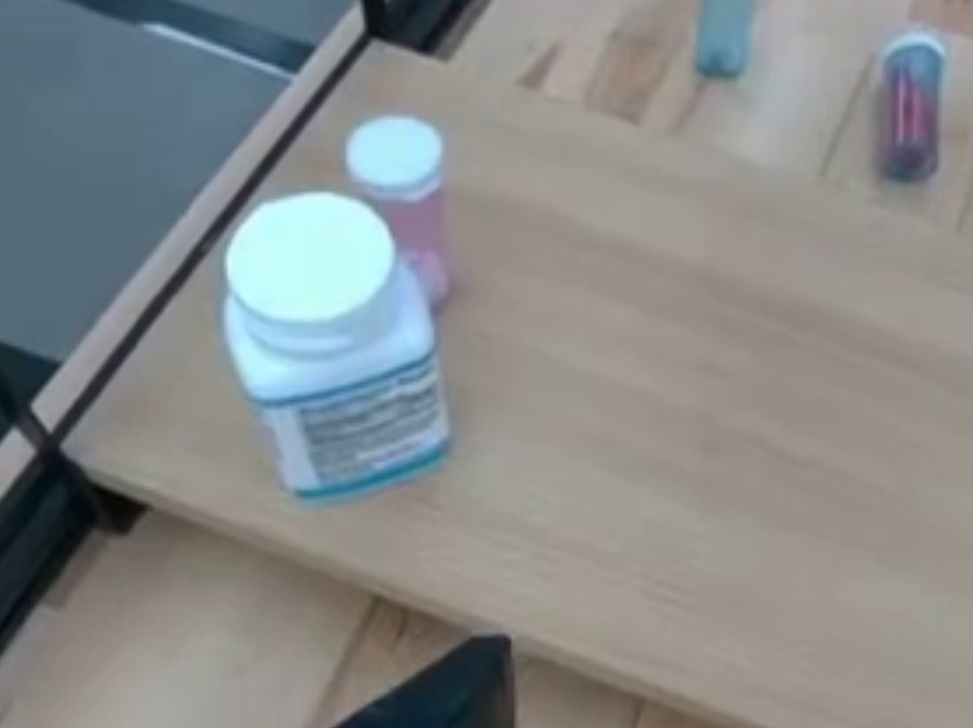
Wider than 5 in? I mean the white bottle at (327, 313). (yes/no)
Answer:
No.
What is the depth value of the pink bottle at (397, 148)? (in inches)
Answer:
12 in.
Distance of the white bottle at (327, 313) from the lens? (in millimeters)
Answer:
259 mm.
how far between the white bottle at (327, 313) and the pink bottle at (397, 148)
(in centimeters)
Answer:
8 cm.
